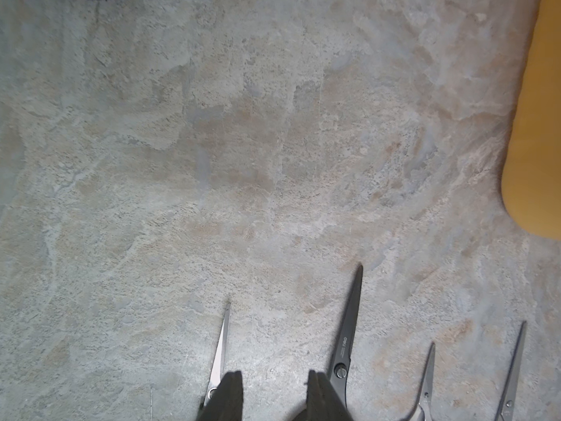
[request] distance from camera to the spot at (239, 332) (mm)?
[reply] 184
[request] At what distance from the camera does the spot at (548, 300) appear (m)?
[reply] 0.220
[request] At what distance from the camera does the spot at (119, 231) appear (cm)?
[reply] 17.0
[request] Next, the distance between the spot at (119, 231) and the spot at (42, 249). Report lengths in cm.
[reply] 4.6
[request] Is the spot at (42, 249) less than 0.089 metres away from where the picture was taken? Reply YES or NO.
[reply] NO
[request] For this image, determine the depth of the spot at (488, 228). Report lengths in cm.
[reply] 20.8
